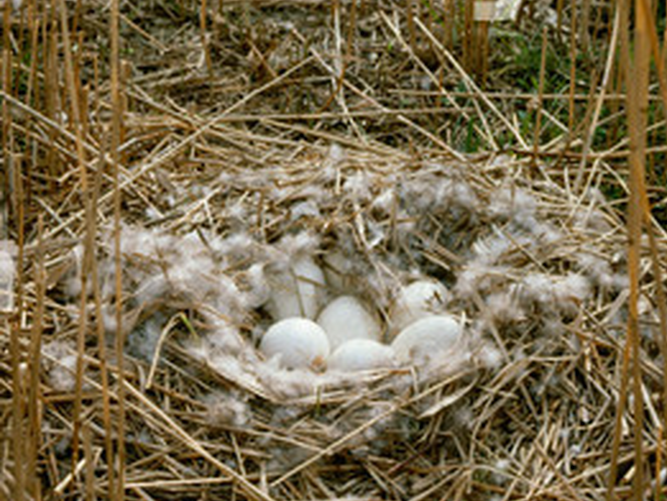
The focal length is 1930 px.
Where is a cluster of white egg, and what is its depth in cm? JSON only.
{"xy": [353, 325], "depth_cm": 225.0}
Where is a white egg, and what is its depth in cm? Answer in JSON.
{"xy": [428, 338], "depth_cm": 216.8}
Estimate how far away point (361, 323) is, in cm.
225.6
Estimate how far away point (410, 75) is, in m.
2.829
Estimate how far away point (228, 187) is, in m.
2.461
